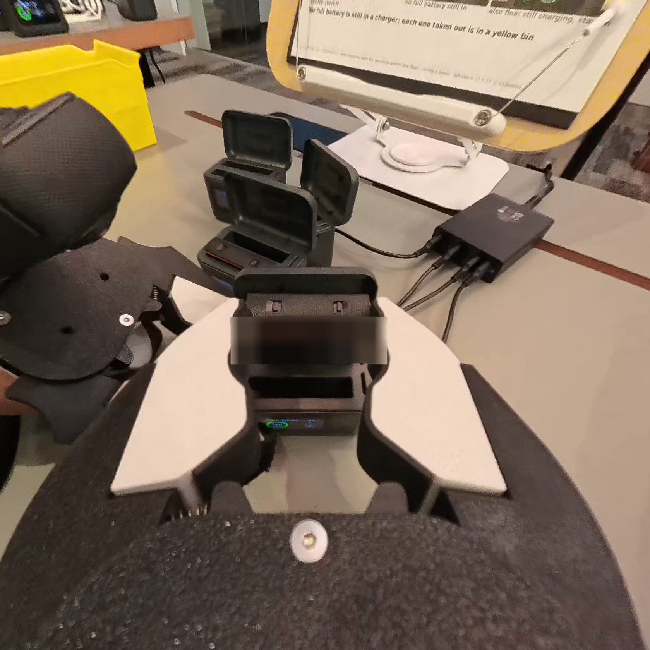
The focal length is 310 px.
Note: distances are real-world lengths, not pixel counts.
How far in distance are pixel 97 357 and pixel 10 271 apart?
55 mm

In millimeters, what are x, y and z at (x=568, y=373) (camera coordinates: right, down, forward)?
(177, 35, 238)

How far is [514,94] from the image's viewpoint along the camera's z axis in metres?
0.255

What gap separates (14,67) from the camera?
1.154 feet

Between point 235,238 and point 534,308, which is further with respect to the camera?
point 534,308

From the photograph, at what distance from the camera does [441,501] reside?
6.3 centimetres

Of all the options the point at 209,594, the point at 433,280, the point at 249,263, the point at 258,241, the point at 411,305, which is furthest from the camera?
the point at 433,280

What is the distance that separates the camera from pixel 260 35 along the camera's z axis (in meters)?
3.705

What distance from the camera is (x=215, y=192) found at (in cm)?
30.8

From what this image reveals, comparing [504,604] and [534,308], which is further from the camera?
[534,308]

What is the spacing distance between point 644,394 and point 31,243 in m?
0.342

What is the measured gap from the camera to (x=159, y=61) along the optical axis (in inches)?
120.70

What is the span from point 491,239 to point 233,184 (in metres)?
0.230

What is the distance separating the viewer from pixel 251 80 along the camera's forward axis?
2.749 meters

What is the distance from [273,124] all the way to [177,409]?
0.309m

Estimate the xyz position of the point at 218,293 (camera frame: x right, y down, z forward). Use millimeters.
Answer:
(-66, -20, 188)

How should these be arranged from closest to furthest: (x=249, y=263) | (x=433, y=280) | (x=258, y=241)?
(x=249, y=263)
(x=258, y=241)
(x=433, y=280)

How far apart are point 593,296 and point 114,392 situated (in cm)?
37.0

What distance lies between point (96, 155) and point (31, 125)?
1.3cm

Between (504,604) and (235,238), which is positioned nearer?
(504,604)

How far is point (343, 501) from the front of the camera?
0.585 feet

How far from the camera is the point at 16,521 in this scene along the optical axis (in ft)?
0.530

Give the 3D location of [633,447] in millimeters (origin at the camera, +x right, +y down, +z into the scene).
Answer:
(193, 76, 207)
